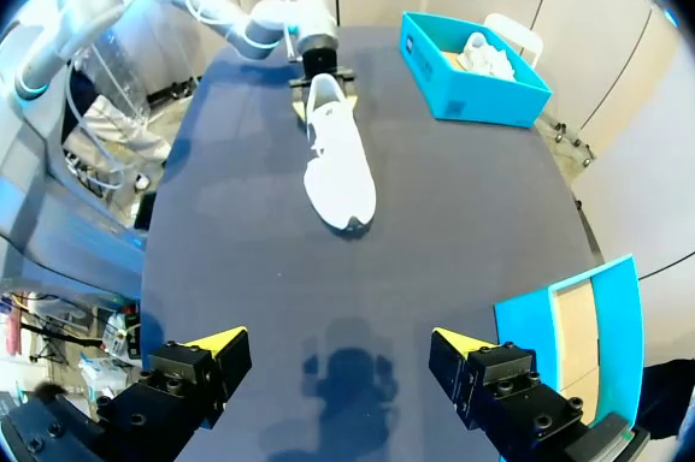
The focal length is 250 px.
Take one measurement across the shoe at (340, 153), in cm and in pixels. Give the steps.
Physical size ≈ 8.9 cm
Opposite edges: (309, 163), (363, 147)
Size in pixels = √((363 - 309)² + (163 - 147)²) = 56 px
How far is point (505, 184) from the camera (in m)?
0.437
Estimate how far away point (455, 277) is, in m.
0.378
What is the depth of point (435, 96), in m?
0.469
